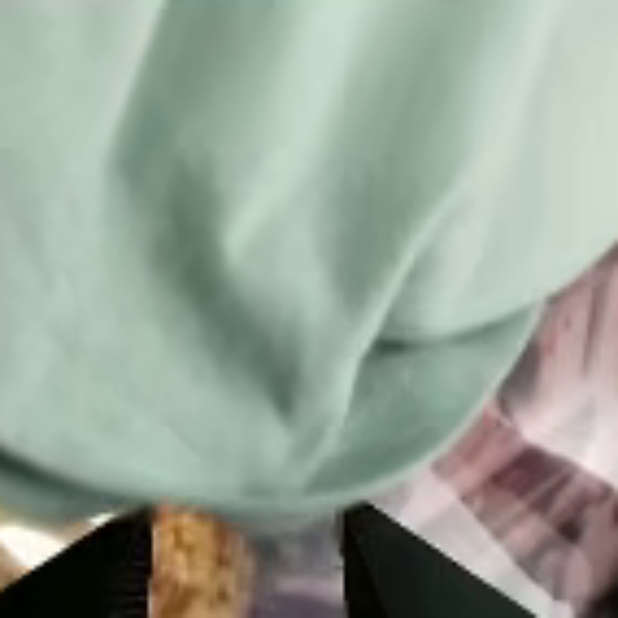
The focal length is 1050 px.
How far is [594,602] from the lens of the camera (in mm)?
540

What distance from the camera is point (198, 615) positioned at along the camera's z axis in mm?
296

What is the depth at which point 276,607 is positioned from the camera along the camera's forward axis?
324mm

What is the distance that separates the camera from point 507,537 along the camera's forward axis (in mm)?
430
